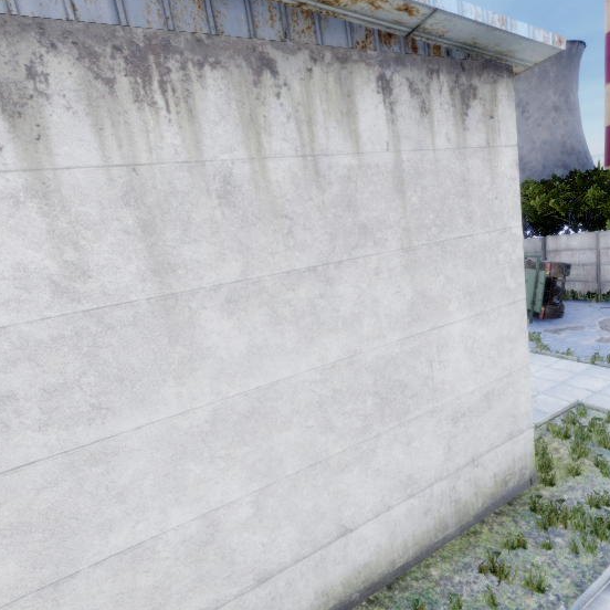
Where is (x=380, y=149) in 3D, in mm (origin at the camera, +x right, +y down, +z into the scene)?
(1068, -2180, 4989)

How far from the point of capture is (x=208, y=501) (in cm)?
432

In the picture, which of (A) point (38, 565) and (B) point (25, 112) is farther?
(A) point (38, 565)

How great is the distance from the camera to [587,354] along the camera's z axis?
12.9 metres

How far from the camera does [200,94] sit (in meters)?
3.94

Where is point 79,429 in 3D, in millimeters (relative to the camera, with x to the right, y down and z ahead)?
(-2336, 1290, 3686)

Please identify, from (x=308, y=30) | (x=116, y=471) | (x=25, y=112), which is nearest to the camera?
(x=25, y=112)

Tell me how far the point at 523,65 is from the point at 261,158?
16.8 feet

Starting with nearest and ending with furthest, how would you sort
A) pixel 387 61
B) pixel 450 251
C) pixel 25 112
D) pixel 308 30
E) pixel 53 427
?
pixel 25 112 → pixel 53 427 → pixel 308 30 → pixel 387 61 → pixel 450 251

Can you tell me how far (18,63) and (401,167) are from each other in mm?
4427

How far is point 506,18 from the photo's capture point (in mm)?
5000

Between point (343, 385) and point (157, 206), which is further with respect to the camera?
point (343, 385)

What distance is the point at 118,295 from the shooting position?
3.75 meters

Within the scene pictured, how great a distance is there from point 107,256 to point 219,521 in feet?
11.2

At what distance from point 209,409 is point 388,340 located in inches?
107

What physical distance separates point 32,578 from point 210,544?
1.78 meters

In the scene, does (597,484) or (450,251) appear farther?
(597,484)

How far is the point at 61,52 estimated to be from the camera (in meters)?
3.40

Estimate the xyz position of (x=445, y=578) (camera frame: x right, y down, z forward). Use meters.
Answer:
(2.29, 4.44, 5.62)

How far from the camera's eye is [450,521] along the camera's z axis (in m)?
6.22

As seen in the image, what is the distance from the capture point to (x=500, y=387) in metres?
6.51

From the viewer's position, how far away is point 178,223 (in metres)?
3.94

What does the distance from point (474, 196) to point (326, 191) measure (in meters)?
2.80
